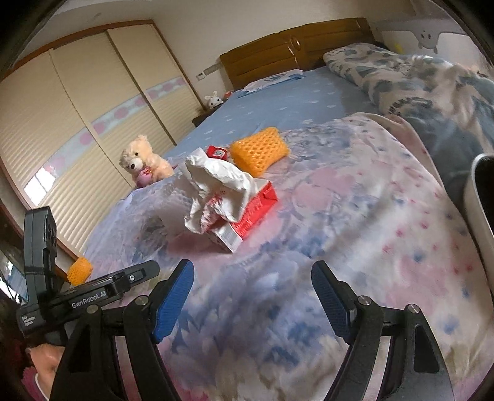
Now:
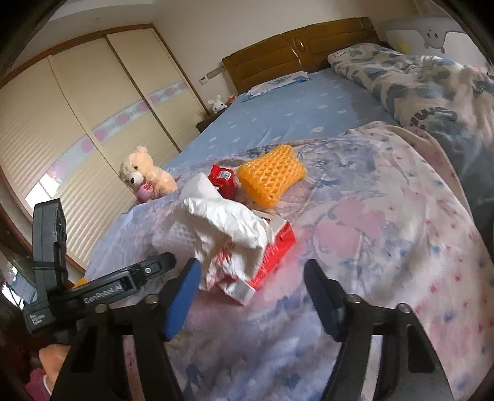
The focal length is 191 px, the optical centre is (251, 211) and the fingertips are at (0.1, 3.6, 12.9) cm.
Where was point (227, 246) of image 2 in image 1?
[219, 193]
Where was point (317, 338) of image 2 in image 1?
[294, 273]
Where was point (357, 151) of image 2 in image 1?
[335, 133]
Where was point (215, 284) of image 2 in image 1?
[208, 229]
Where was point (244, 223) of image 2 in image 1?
[233, 173]
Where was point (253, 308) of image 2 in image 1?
[239, 253]
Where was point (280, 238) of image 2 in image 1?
[264, 196]
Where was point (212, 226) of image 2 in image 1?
[207, 173]
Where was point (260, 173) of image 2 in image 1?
[249, 147]
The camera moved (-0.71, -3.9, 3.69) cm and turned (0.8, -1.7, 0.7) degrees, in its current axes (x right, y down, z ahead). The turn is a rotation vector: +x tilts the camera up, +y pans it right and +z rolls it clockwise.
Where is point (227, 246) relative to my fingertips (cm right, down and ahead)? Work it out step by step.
In image 1: (219, 193)
Lens distortion: small
Without the rotation = (219, 193) rotated by (-0.8, 1.7, -0.7) degrees = (225, 196)
Shift in y = 196 - 246 = -50 px
Pixels from centre = 196 - 211 = -15 px
Depth = (focal length * move down - pixels from centre * move ahead) / shift = (191 * (-3.9) - (-15) * 3.69) / (-50) = (-744.9 - (-55.35)) / (-50) = -689.55 / (-50) = 13.8 cm
Right of the camera = (x - centre x) * depth / focal length = (227 - 251) * 13.8 / 191 = -1.7 cm
Down from the camera = (y - centre y) * depth / focal length = (246 - 211) * 13.8 / 191 = 2.5 cm
From the fingertips = (right, down, depth) - fingertips = (-1.7, 2.5, 13.8) - (0.1, 3.6, 12.9) = (-1.8, -1.1, 0.9) cm
Between the fingers? maybe
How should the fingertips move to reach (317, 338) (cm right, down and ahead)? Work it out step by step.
In image 1: (294, 273)
Lens distortion: too large to triangulate
Estimated depth ≈ 10.8 cm
Right of the camera ≈ 4.7 cm
Down from the camera ≈ 9.1 cm
From the fingertips = (right, down, depth) - fingertips = (4.7, 9.1, 10.8) - (0.1, 3.6, 12.9) = (4.6, 5.5, -2.1) cm
Between the fingers? no
